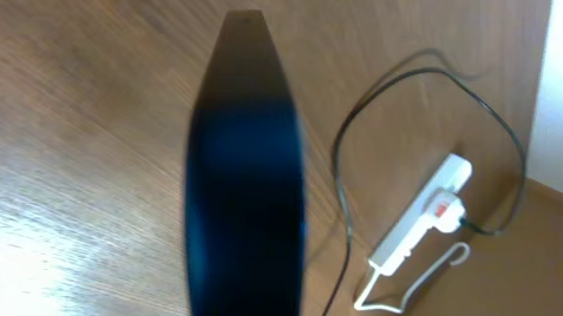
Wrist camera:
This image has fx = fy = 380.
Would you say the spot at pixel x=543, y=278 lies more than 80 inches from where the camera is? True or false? false
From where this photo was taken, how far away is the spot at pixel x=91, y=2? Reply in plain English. Roughly 7.2 inches.
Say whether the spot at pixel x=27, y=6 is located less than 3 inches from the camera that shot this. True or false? false
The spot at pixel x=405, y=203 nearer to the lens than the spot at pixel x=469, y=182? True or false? true
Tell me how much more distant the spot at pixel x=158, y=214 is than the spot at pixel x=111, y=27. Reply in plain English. 3.1 inches behind.
